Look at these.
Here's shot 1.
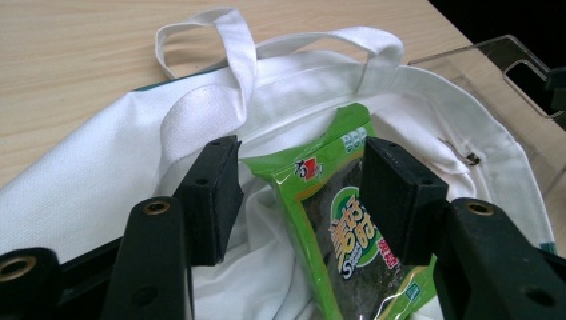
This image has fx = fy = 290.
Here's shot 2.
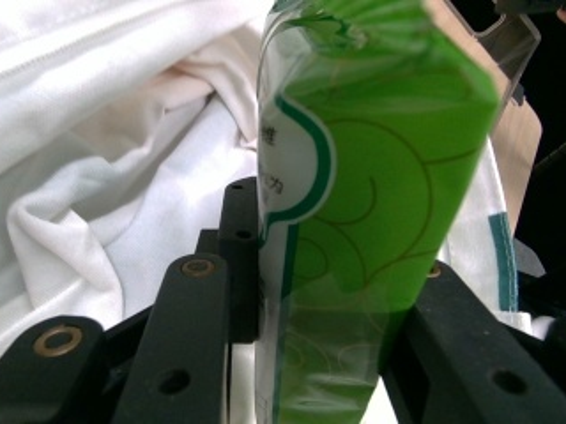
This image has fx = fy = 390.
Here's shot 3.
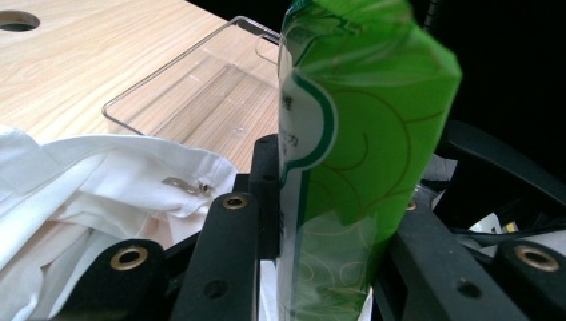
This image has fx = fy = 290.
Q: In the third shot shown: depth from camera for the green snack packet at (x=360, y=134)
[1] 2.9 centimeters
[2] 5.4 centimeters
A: [2] 5.4 centimeters
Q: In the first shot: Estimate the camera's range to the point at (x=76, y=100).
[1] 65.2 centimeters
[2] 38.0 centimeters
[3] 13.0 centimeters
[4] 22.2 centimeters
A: [4] 22.2 centimeters
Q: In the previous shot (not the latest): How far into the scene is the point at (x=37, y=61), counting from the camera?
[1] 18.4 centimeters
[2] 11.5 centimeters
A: [2] 11.5 centimeters
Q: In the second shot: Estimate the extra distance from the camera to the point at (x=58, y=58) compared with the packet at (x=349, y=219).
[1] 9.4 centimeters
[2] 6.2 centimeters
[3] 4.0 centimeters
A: [2] 6.2 centimeters
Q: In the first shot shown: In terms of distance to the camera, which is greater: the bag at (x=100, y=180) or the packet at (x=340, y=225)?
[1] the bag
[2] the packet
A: [2] the packet
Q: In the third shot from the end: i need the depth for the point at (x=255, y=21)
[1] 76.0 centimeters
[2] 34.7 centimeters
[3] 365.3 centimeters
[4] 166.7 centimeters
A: [2] 34.7 centimeters
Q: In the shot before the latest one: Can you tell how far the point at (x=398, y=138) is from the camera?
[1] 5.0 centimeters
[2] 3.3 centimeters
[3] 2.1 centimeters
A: [1] 5.0 centimeters
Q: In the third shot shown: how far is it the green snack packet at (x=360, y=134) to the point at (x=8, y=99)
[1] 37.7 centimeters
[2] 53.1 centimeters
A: [1] 37.7 centimeters
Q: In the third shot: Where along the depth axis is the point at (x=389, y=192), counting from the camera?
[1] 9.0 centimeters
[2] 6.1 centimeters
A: [2] 6.1 centimeters
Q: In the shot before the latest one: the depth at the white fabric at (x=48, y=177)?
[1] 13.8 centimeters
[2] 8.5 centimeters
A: [1] 13.8 centimeters
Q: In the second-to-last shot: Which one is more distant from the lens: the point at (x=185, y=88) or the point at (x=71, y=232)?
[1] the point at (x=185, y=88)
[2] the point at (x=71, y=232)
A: [1] the point at (x=185, y=88)
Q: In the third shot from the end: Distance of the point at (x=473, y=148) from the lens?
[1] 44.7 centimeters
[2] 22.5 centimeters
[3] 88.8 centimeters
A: [2] 22.5 centimeters
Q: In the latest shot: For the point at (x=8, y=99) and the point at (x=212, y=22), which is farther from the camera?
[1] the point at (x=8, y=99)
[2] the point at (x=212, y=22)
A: [2] the point at (x=212, y=22)
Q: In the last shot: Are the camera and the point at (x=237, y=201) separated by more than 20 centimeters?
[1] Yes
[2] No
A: [2] No
